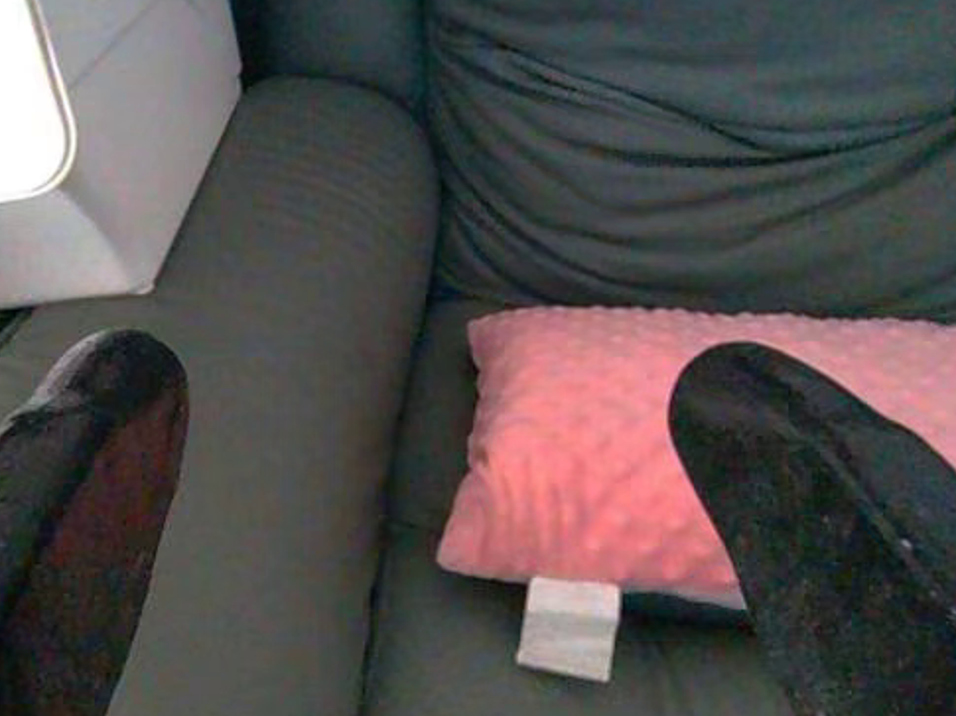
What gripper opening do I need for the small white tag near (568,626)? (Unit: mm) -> The small white tag near (568,626): about 45 mm.
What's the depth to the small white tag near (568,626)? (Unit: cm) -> Approximately 39.4 cm.
